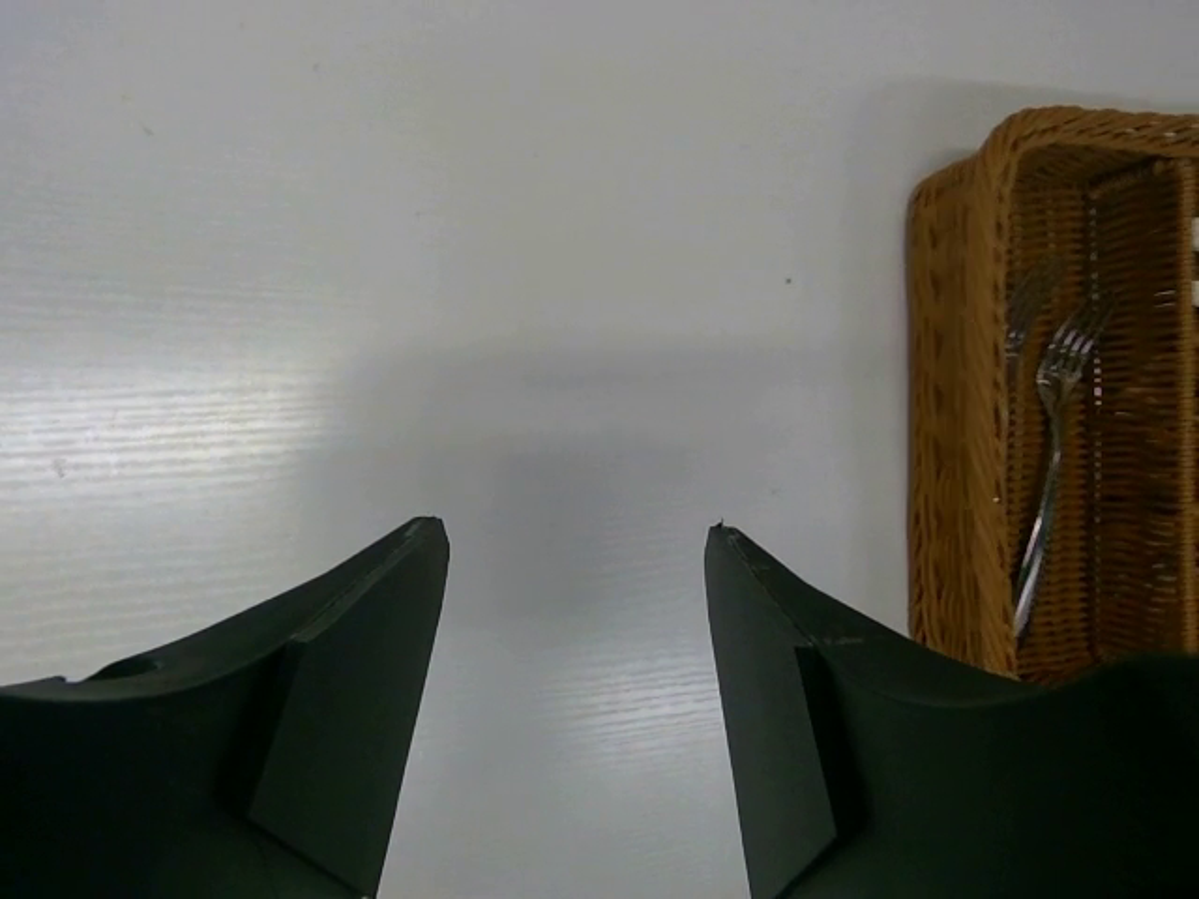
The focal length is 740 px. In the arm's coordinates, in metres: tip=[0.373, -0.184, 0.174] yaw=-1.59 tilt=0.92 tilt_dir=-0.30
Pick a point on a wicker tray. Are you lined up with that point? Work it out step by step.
Wicker tray: pixel (1089, 188)
Spot straight below the gripper: (451, 492)
Offset right in the image: about 0.325 m
Offset up in the image: about 0.157 m
Image right, in the arm's axes = (cos(yaw), sin(yaw)) = (cos(-1.59), sin(-1.59)) = (-0.019, -1.000)
Image up, in the arm's axes = (-sin(yaw), cos(yaw)) = (1.000, -0.019)
Move = offset right * image right + offset up * image up = 0.325 * (-0.019, -1.000) + 0.157 * (1.000, -0.019) = (0.151, -0.328) m
Goal = tip + move = (0.373, -0.184) + (0.151, -0.328) = (0.524, -0.512) m
Length of the move = sqrt(0.151^2 + (-0.328)^2) = 0.361 m
Lined up (within 0.02 m)? 0.361 >= 0.02, so no
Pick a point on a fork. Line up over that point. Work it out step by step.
Fork: pixel (1072, 347)
Spot straight below the gripper: (451, 492)
Offset right in the image: about 0.321 m
Offset up in the image: about 0.074 m
Image right, in the arm's axes = (cos(yaw), sin(yaw)) = (cos(-1.59), sin(-1.59)) = (-0.019, -1.000)
Image up, in the arm's axes = (-sin(yaw), cos(yaw)) = (1.000, -0.019)
Move = offset right * image right + offset up * image up = 0.321 * (-0.019, -1.000) + 0.074 * (1.000, -0.019) = (0.068, -0.322) m
Goal = tip + move = (0.373, -0.184) + (0.068, -0.322) = (0.441, -0.506) m
Length of the move = sqrt(0.068^2 + (-0.322)^2) = 0.329 m
Lined up already (within 0.02 m)? 0.329 >= 0.02, so no
